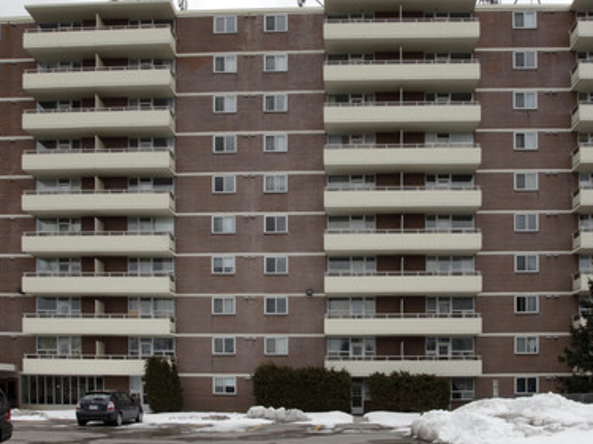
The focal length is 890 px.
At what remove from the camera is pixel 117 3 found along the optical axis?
5620 centimetres

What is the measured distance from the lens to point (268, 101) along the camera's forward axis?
57331 mm

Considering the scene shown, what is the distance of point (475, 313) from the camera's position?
5424 cm

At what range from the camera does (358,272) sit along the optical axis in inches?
2185

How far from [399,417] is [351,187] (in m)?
15.6

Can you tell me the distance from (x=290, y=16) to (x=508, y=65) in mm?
14548

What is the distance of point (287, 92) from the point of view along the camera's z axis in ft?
188

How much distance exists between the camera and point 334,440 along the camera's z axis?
27.4 m

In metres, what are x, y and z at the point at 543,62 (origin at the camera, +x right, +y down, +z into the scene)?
(15.87, -10.27, 56.54)

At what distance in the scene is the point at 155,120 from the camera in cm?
5520

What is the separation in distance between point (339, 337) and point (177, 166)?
1497 cm

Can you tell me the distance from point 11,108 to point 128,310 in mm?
15643

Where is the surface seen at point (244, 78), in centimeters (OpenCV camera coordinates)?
(-338, -933, 5752)

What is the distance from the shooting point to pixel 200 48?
5803cm

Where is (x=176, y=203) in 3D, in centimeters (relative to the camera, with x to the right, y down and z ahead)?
(-768, -123, 5722)

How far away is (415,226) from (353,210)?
13.1ft

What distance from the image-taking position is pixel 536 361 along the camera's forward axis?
54466mm

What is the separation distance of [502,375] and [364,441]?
30041 millimetres
